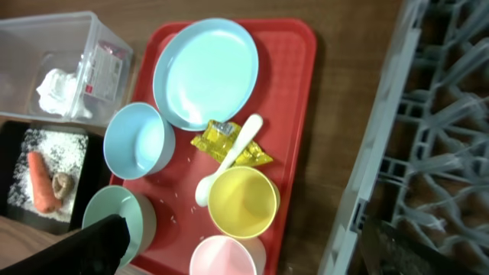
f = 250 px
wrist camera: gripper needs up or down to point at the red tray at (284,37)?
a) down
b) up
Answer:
b) up
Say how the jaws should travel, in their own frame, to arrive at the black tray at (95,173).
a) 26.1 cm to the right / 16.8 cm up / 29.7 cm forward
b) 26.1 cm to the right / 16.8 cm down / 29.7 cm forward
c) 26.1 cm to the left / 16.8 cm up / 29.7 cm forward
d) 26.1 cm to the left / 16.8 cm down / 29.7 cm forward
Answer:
d) 26.1 cm to the left / 16.8 cm down / 29.7 cm forward
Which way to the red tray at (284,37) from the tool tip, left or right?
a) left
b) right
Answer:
b) right
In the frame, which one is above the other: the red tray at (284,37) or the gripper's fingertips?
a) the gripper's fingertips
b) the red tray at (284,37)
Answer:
b) the red tray at (284,37)
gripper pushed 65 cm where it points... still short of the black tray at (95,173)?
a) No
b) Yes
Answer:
a) No
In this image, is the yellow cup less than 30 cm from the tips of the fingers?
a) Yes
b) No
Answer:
a) Yes
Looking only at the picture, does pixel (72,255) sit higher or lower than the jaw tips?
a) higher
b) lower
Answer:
b) lower
